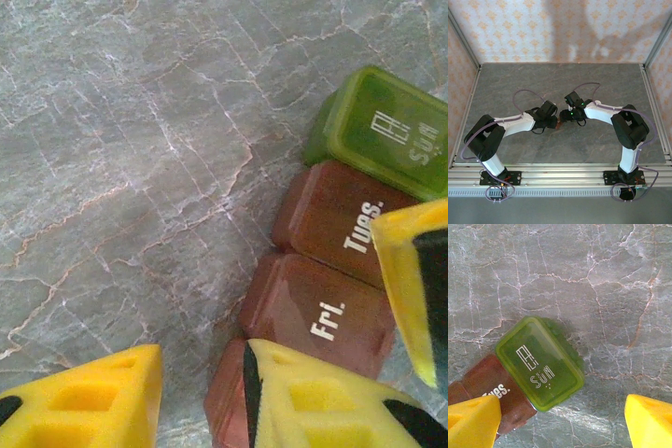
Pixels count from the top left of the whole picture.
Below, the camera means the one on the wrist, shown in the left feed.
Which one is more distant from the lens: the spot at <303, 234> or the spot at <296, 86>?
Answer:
The farther one is the spot at <296, 86>.
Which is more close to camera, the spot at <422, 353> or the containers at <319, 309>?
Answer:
The nearer one is the spot at <422, 353>.
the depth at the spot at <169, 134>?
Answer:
Depth: 4.6 inches.
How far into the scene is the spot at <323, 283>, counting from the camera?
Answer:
4.0 inches from the camera.
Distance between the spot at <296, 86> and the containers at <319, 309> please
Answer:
Straight line: 3.0 inches.
